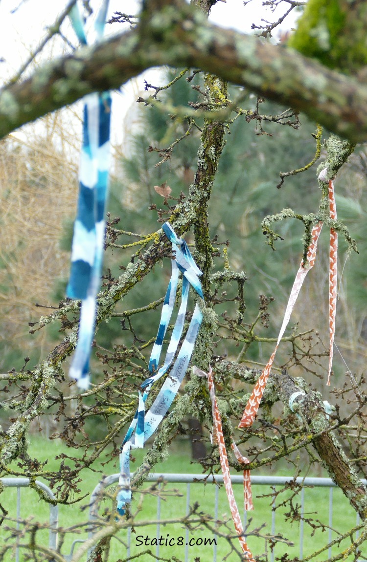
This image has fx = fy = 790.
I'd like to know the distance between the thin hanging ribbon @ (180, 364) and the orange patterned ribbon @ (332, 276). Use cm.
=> 24.4 cm
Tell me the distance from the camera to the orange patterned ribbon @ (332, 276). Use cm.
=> 108.1 cm
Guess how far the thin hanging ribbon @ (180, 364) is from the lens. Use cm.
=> 102.7 cm
